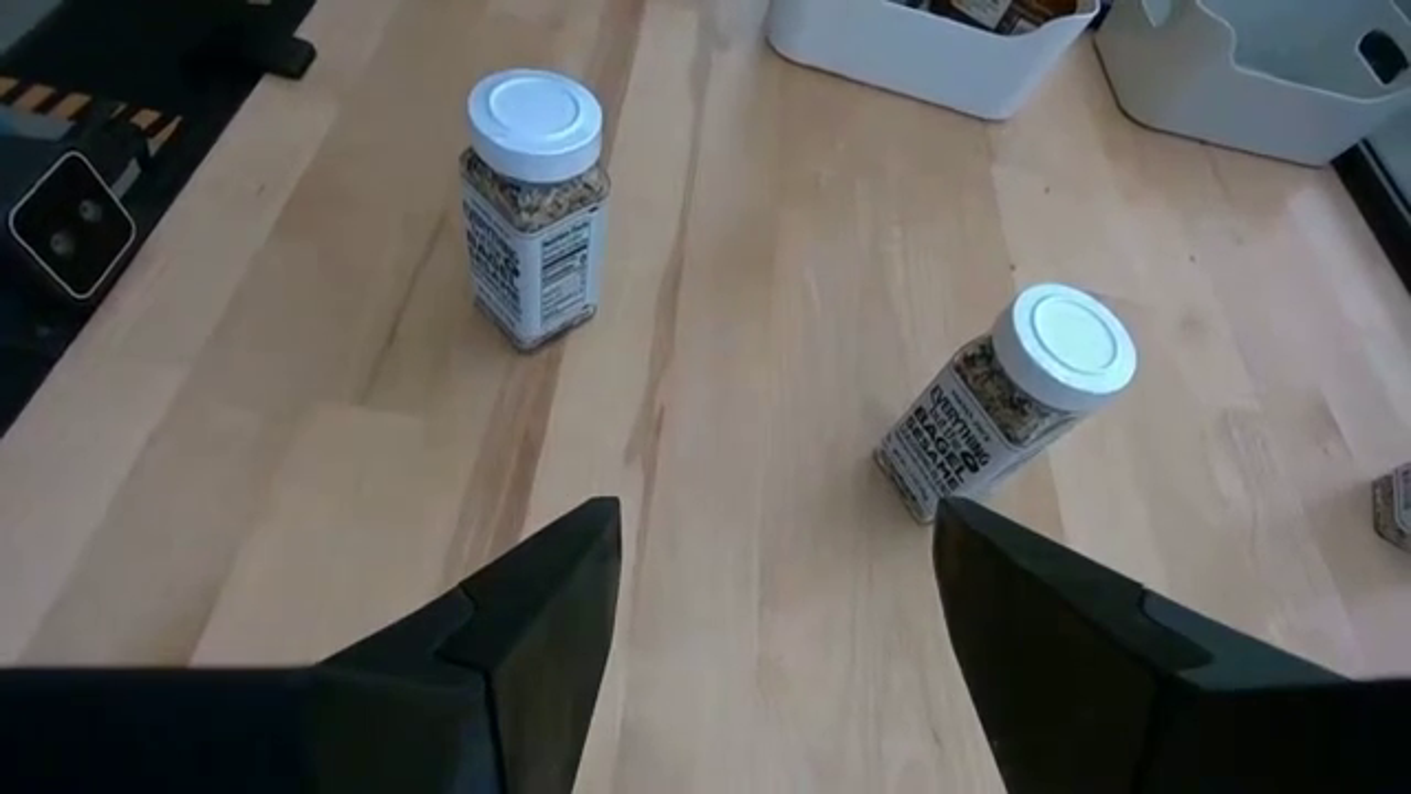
- Shove the jar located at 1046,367 away from the small brown crinkled packet located at 1394,486: does it go left or right in this picture? Answer in JSON.
- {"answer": "left"}
- To centre the jar in view, should the wrist camera pan left or right? Answer in JSON.
- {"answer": "right"}
- If the small brown crinkled packet located at 1394,486 were perfectly sharp in this shot, would any blur on the jar come from it being in front of the focus or behind the focus? Answer in JSON.
- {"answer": "in front of the focus"}
